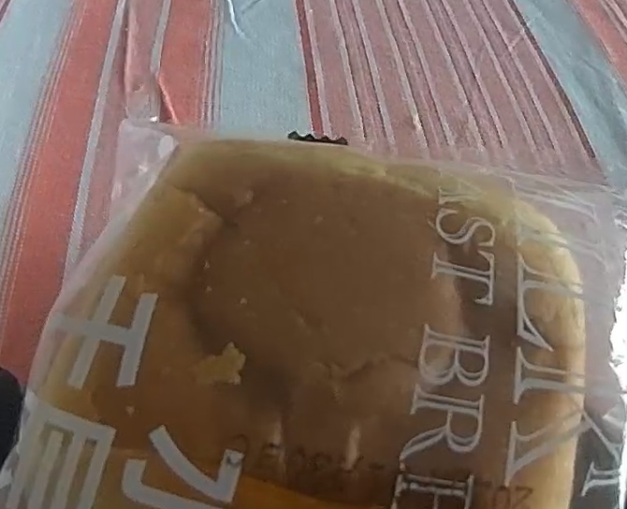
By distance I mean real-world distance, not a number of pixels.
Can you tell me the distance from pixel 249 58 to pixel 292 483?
0.13 metres

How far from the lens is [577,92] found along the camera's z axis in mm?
168

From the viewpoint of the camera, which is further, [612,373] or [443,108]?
[443,108]

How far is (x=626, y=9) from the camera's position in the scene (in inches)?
7.89

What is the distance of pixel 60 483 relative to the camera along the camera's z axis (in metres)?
0.07

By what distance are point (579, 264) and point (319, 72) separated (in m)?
0.10

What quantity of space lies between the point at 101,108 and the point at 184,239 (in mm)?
86

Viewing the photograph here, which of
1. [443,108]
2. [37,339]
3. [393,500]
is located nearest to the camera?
[393,500]

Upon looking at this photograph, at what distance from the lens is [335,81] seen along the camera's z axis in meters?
0.16

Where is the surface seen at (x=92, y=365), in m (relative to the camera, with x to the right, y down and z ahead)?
(-0.030, 0.016, 0.075)

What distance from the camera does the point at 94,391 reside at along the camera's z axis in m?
0.07

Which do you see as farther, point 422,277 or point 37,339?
point 37,339

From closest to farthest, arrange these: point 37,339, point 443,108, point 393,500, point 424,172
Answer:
1. point 393,500
2. point 424,172
3. point 37,339
4. point 443,108

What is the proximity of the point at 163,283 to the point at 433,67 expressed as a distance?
121mm

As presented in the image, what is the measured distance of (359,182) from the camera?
3.54 inches

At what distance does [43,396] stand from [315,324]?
4.0 cm

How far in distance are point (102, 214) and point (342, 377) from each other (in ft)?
0.28

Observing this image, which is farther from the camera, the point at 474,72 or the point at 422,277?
the point at 474,72

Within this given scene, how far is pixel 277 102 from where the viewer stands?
0.509ft

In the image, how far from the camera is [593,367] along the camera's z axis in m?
0.07

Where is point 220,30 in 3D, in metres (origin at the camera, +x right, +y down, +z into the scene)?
(-0.029, -0.070, 0.170)

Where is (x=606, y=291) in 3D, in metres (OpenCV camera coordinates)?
(0.046, 0.006, 0.082)

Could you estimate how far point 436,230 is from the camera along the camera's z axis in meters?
0.09
